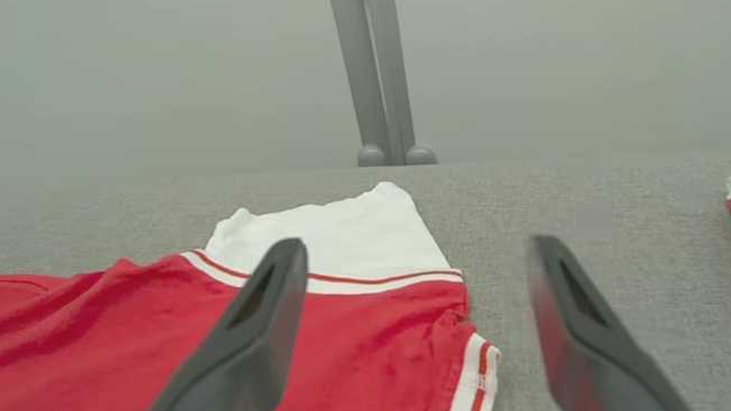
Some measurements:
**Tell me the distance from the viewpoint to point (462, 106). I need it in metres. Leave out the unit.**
0.686

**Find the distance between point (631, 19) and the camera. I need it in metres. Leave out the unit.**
0.581

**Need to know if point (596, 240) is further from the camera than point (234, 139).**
No

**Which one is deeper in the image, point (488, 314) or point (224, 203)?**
point (224, 203)

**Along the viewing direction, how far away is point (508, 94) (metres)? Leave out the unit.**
0.661

